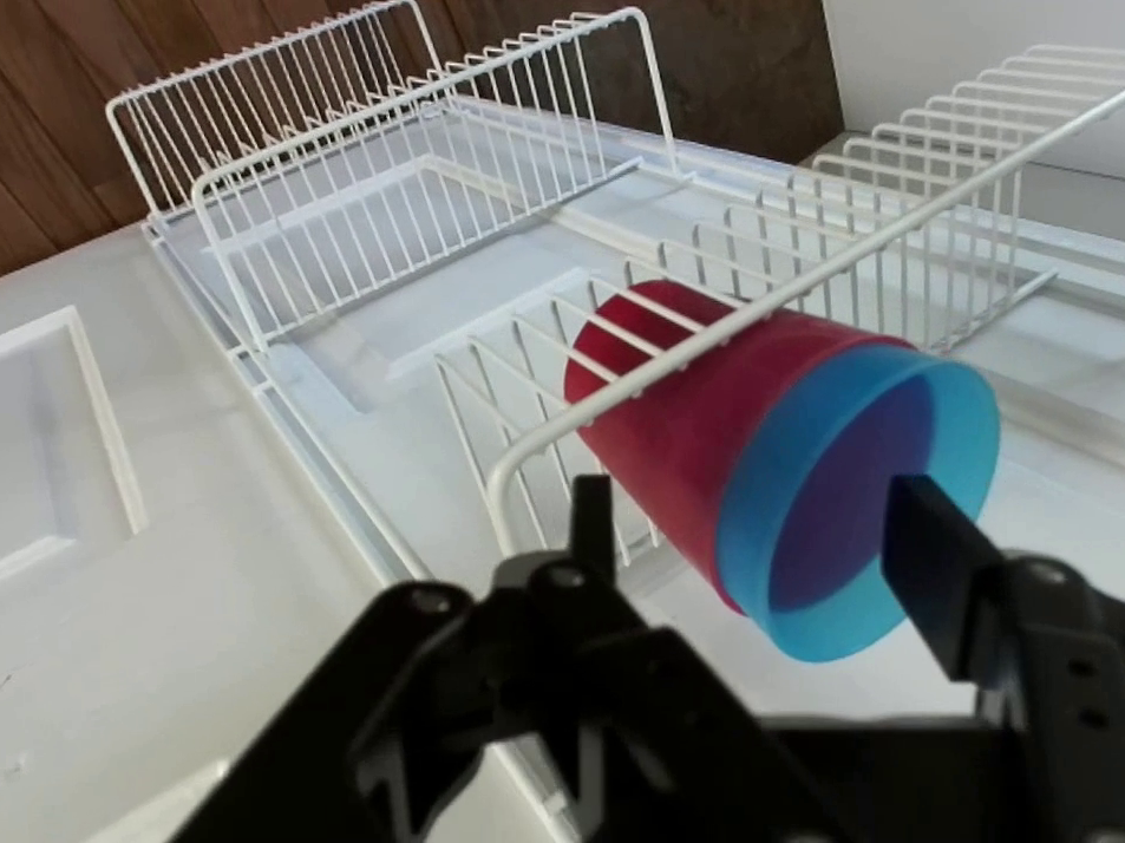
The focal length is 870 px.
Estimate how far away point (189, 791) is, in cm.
28.1
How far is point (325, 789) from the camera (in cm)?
8.5
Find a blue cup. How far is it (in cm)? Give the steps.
Pixel: (888, 413)
Edges: (758, 623), (946, 360)
Size in the image = √((946 − 758)² + (623 − 360)²) = 323 px
Real size ≈ 7.1 cm
Distance = focal length × real size / size in the image = 870 × 7.1 / 323 = 19.1 cm
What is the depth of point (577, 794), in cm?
10.7
